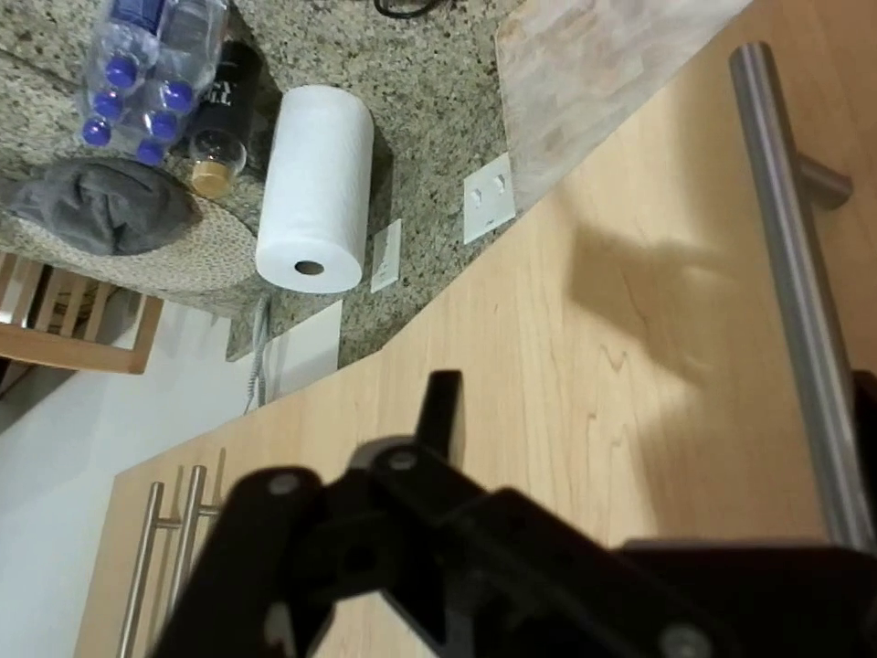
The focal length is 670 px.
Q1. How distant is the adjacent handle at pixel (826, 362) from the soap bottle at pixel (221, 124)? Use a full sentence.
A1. Between the soap bottle at pixel (221, 124) and the adjacent handle at pixel (826, 362), the distance is 93.7 centimeters.

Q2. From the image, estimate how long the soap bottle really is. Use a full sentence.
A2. The overall length of the soap bottle works out to 22.8 centimeters.

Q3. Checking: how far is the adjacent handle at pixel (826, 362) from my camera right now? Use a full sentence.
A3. The distance between the lens and the adjacent handle at pixel (826, 362) is 14.1 centimeters.

